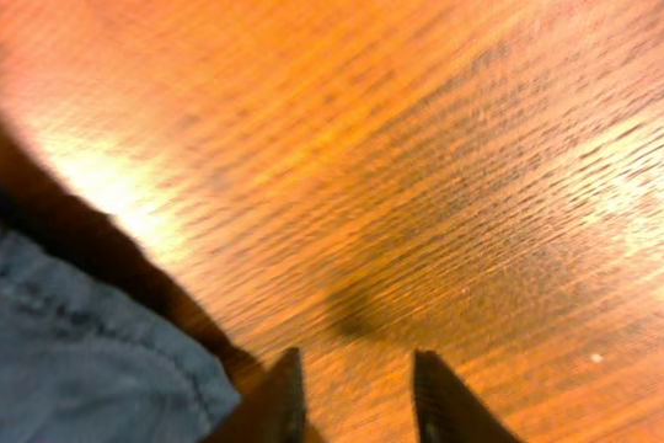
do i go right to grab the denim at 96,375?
No
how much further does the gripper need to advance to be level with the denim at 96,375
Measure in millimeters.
I'd say 11 mm.
